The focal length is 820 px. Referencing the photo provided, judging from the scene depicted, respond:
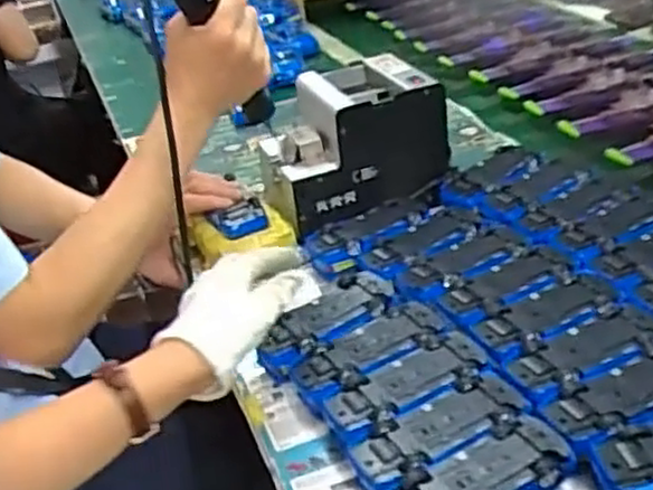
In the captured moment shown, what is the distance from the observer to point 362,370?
24.98 inches

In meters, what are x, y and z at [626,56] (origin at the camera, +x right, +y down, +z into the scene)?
(0.424, -0.267, 1.171)

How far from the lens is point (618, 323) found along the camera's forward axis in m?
0.643

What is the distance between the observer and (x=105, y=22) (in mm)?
1836

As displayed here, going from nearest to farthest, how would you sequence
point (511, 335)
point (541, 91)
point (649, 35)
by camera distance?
point (511, 335), point (541, 91), point (649, 35)

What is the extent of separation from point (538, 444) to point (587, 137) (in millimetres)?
561

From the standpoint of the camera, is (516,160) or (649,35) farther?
(649,35)

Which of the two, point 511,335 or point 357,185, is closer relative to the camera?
point 511,335

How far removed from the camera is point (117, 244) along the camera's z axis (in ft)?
2.338

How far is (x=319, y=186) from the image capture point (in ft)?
2.828

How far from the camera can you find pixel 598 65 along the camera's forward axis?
3.817 ft

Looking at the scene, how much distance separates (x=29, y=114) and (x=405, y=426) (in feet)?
5.511

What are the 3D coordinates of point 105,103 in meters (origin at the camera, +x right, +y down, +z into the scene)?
(-0.370, -0.237, 1.357)

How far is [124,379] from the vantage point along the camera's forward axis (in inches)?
20.52

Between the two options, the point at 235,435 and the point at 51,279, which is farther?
the point at 235,435

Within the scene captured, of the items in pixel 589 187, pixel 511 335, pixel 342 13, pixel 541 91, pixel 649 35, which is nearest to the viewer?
pixel 511 335

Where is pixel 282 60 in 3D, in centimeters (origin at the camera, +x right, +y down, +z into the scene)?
(-7.3, -30.4, 135.0)

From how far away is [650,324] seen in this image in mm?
639

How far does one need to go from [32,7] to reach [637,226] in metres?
1.819

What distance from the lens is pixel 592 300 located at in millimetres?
673

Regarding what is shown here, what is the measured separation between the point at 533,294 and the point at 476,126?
1.421 ft

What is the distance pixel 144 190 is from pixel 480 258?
0.310 m

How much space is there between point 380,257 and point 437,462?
0.274 meters
